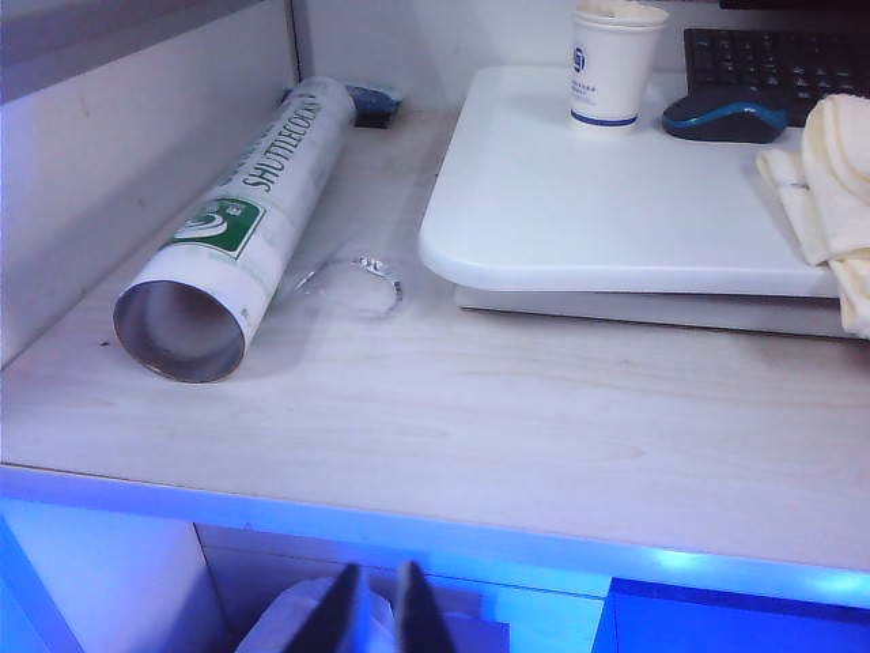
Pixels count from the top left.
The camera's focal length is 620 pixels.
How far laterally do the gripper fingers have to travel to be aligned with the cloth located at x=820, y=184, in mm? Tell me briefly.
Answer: Approximately 229 mm to the right.
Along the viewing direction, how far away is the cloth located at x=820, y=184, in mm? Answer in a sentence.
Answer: The cloth located at x=820, y=184 sits about 370 mm away.
